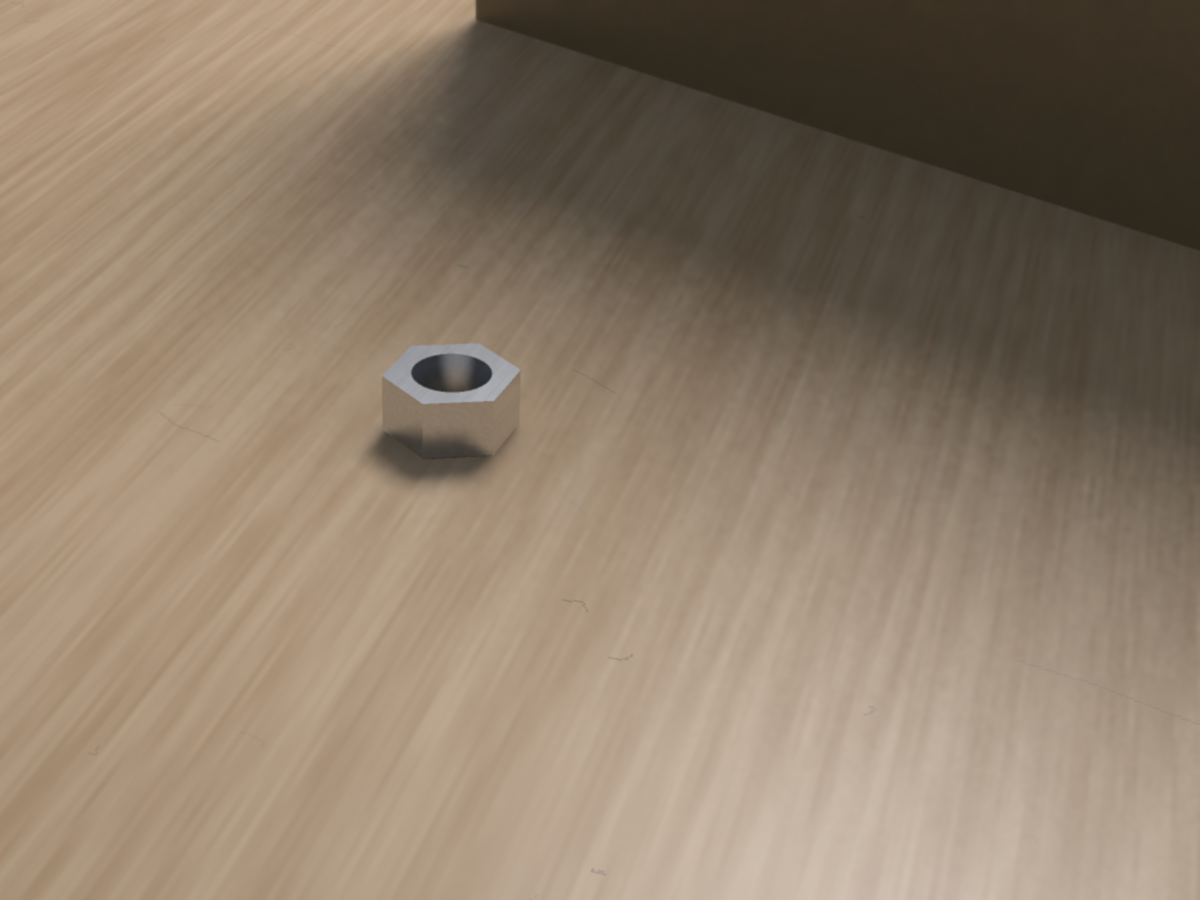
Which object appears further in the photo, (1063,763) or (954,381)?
(954,381)

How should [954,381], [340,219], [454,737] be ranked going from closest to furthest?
1. [454,737]
2. [954,381]
3. [340,219]

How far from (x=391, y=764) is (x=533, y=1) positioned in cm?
27.6

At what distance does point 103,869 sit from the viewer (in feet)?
0.76

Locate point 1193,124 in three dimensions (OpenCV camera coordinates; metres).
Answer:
(0.115, -0.063, 0.386)

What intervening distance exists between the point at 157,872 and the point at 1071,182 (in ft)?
0.83

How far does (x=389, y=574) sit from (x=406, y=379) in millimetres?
41

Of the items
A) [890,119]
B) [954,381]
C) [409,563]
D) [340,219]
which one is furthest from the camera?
[890,119]

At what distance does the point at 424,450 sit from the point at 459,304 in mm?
55

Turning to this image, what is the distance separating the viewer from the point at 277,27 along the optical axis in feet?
1.59

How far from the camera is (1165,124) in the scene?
0.39 meters

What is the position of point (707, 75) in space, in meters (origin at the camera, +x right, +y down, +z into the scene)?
(0.025, -0.086, 0.456)

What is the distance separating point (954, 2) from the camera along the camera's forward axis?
0.41 meters

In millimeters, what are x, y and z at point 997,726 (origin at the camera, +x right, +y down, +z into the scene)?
(52, 36, 261)

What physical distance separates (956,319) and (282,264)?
12.5 cm

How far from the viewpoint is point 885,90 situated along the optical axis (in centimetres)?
42.8

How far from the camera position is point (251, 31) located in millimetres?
480

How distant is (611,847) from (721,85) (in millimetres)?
255

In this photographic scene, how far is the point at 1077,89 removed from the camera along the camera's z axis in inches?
15.70

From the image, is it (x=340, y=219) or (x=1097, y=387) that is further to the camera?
(x=340, y=219)

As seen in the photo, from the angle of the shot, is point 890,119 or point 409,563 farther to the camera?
point 890,119

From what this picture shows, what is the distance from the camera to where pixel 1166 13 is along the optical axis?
0.38m

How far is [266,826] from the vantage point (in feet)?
0.78
